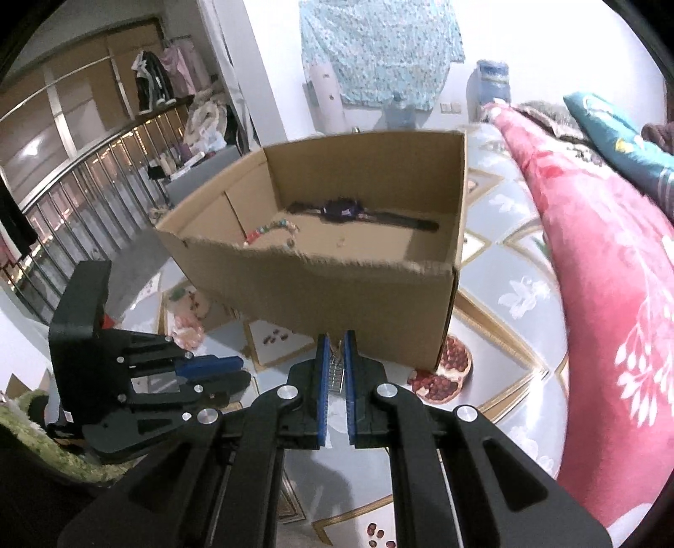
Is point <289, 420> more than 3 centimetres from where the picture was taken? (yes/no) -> Yes
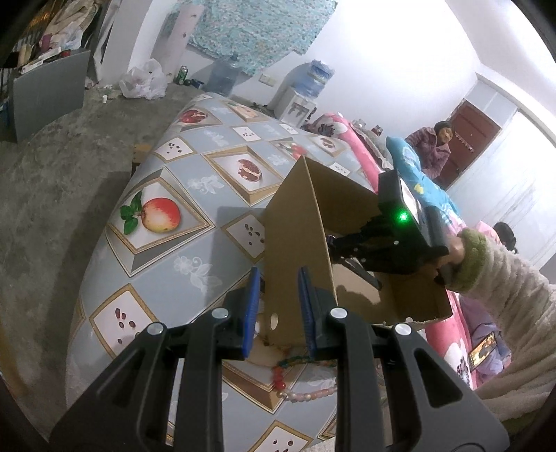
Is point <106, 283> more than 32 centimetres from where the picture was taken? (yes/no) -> No
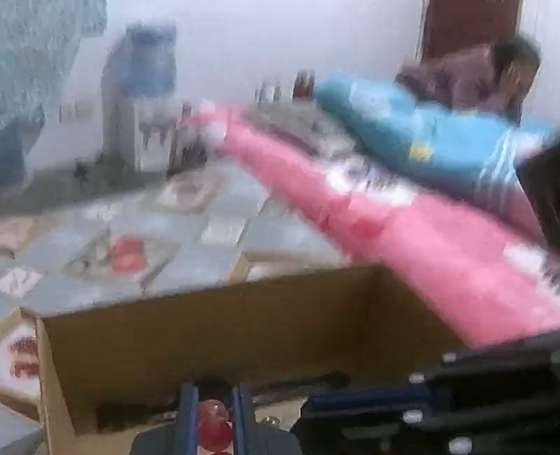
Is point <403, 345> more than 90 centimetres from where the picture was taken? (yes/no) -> No
